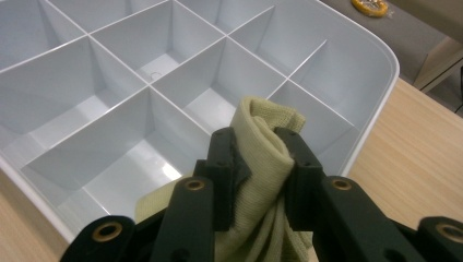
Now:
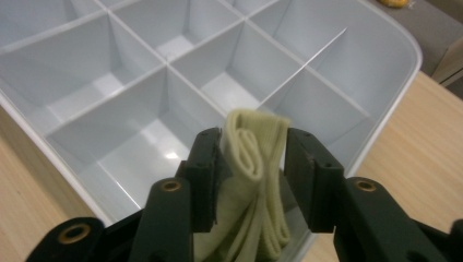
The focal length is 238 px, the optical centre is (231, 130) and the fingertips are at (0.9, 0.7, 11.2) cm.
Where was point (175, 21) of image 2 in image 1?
[157, 41]
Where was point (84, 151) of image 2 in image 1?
[68, 177]
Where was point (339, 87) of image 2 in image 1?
[324, 97]
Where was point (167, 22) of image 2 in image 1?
[150, 42]
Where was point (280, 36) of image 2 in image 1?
[263, 50]
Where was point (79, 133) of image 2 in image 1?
[61, 161]
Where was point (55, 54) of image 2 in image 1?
[36, 80]
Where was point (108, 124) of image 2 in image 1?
[93, 148]
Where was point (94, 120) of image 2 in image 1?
[77, 146]
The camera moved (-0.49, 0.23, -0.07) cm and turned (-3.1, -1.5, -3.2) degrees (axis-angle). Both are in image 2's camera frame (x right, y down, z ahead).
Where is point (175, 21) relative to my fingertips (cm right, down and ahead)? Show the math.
Same point in image 1: (157, 41)
Lens distortion: small
Without the rotation = (157, 41) rotated by (3.1, 1.5, 3.2) degrees = (168, 23)
Parallax in x = 168 − 175 = -7 px, too small to triangulate
Depth by eye ≈ 22.0 cm
Right of the camera = (x − centre x) × depth ÷ focal length = (175 − 231) × 22.0 ÷ 238 = -5.2 cm
Down from the camera = (y − centre y) × depth ÷ focal length = (21 − 130) × 22.0 ÷ 238 = -10.1 cm
Offset = (right, down, depth) − fingertips = (-5.2, -10.1, 22.0) − (0.9, 0.7, 11.2) = (-6.1, -10.8, 10.8) cm
Would closing now pinch that exact spot? no
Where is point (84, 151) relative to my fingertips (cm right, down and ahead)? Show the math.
Same point in image 1: (68, 177)
Lens distortion: small
Without the rotation = (68, 177) rotated by (3.1, 1.5, 3.2) degrees = (76, 154)
Parallax in x = 76 − 84 = -8 px, too small to triangulate
Depth by eye ≈ 14.9 cm
Right of the camera = (x − centre x) × depth ÷ focal length = (84 − 231) × 14.9 ÷ 238 = -9.2 cm
Down from the camera = (y − centre y) × depth ÷ focal length = (151 − 130) × 14.9 ÷ 238 = 1.3 cm
Offset = (right, down, depth) − fingertips = (-9.2, 1.3, 14.9) − (0.9, 0.7, 11.2) = (-10.1, 0.6, 3.7) cm
Would closing now pinch that exact spot? no
